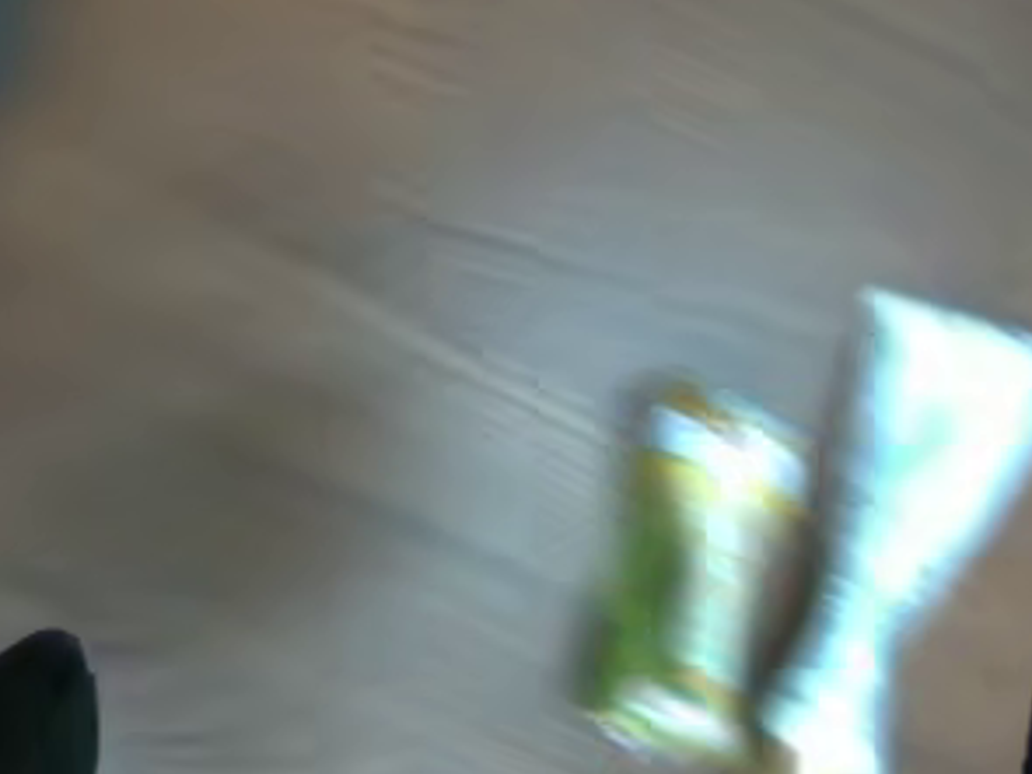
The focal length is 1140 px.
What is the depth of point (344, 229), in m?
0.463
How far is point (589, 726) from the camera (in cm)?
46.2
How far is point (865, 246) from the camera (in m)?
0.499
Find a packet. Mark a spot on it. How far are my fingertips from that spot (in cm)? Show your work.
Where the fingertips would meet: pixel (532, 695), depth ~ 9.5 cm
Packet: pixel (687, 572), depth ~ 42.9 cm
Ahead = object depth - fingertip depth = 42.9 - 9.5 = 33.4 cm
Right of the fingertips ~ 5.5 cm
Down from the fingertips ~ 7.2 cm
Total distance = sqrt(ahead**2 + right**2 + down**2) = sqrt(33.4**2 + 5.5**2 + 7.2**2) = 34.6 cm
